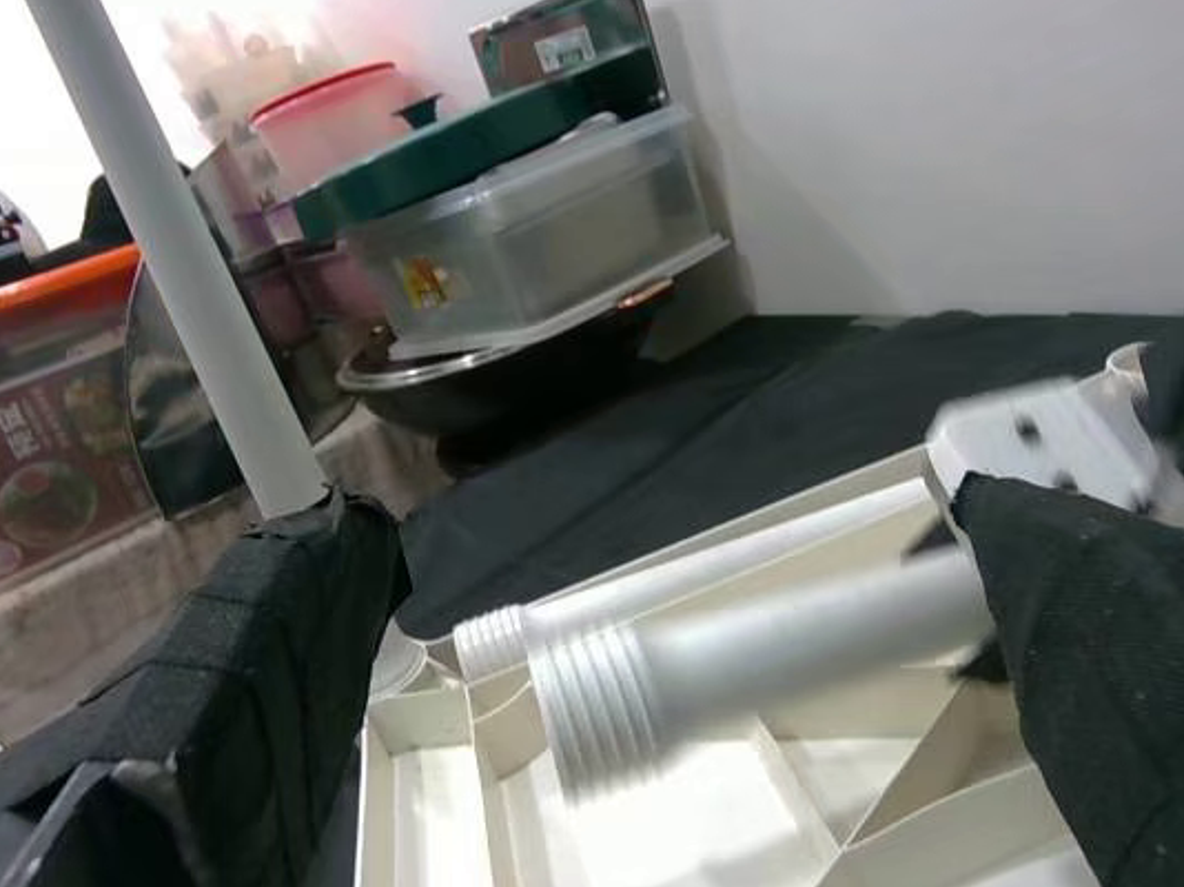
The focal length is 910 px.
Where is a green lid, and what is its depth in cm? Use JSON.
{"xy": [442, 156], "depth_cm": 81.3}
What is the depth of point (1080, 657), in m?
0.08
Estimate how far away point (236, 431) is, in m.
0.42
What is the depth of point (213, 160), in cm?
106.8
